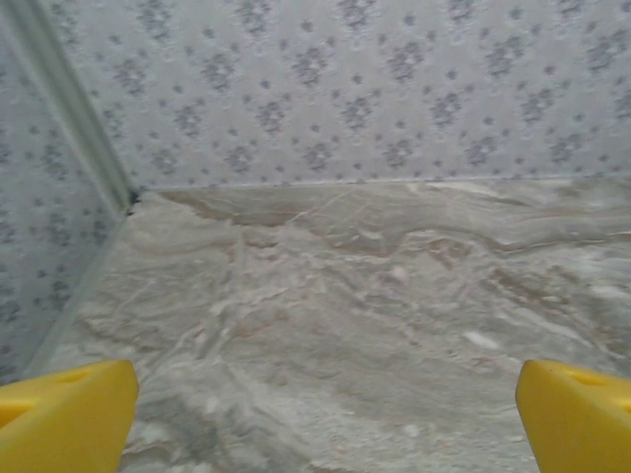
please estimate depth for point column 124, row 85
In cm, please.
50.3 cm
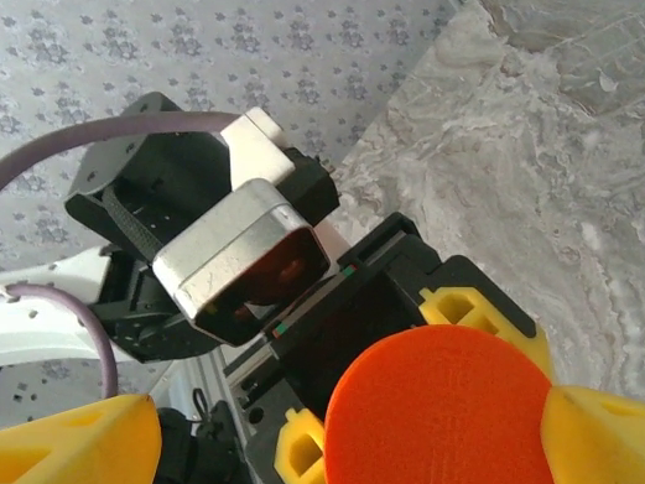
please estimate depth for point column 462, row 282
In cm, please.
16.8 cm
